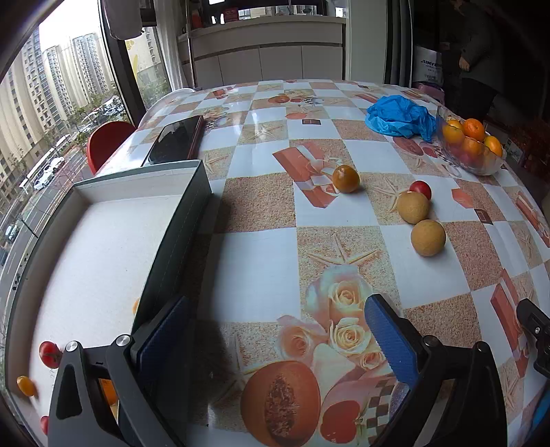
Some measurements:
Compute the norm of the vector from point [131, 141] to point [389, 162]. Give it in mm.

424 mm.

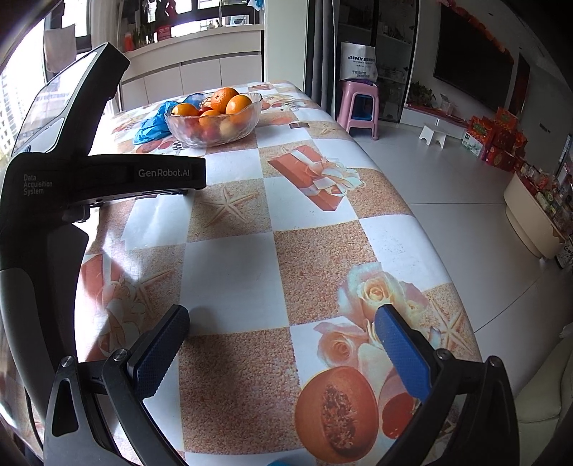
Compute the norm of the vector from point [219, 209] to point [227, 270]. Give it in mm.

58 mm.

